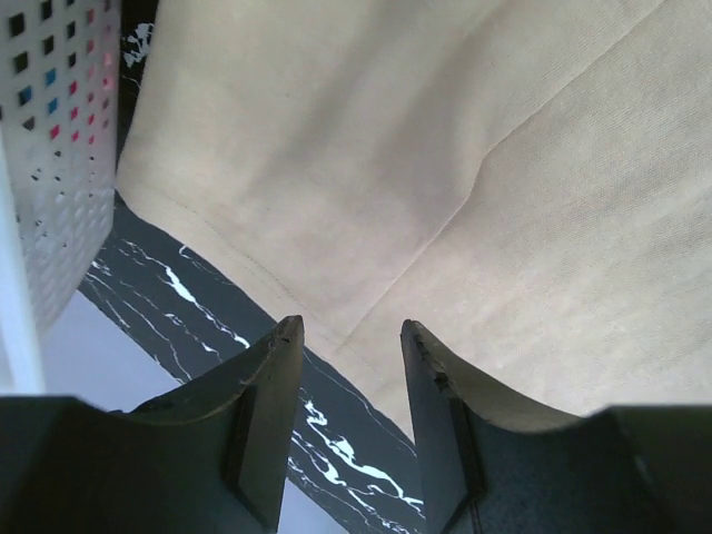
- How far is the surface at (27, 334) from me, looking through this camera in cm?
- 17.2 cm
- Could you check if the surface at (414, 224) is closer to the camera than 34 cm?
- yes
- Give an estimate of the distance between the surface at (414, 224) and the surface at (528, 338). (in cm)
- 7.0 cm
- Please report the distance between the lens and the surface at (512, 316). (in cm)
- 18.2 cm
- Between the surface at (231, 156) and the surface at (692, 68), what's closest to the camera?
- the surface at (692, 68)
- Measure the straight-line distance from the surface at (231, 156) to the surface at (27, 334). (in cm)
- 11.2 cm
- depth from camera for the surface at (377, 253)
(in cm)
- 19.5 cm
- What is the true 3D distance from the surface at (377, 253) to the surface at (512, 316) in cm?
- 6.4 cm
